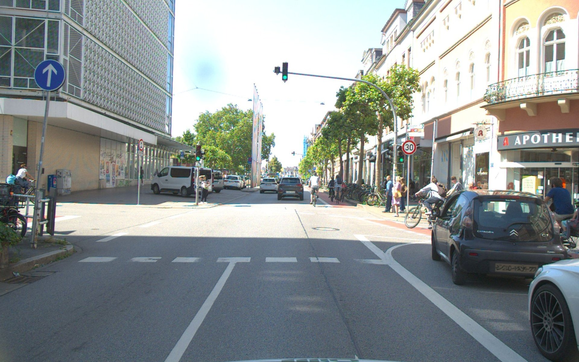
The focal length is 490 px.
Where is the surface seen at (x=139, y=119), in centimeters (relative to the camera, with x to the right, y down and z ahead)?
(-1317, -476, 4137)

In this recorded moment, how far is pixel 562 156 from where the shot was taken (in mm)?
25898

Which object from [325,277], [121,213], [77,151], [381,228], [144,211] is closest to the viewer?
[325,277]

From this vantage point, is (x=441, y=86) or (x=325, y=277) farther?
(x=441, y=86)

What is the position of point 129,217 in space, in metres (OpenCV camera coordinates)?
(-5.83, 1.35, 17.24)

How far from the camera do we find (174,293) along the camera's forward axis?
21.8ft

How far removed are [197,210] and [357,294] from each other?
1580 centimetres

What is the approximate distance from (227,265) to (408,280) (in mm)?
3168

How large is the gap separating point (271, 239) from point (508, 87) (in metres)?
16.6

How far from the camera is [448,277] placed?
8.09 metres

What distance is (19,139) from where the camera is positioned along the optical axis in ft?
84.3

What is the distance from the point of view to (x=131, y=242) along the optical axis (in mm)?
11319

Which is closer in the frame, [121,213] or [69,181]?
[121,213]

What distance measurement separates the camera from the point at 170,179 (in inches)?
1298

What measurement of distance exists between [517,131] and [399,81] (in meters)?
7.29

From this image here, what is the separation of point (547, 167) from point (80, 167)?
28.2 meters

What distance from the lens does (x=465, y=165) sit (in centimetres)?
2899

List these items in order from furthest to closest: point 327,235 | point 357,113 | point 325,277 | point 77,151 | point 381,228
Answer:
point 357,113 → point 77,151 → point 381,228 → point 327,235 → point 325,277

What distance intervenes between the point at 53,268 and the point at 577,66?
69.5 feet

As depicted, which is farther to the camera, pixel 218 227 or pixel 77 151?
pixel 77 151

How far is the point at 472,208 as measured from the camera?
300 inches

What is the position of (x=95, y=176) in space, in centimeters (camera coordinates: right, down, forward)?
(-1421, -7, 3473)

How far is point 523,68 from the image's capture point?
2286cm
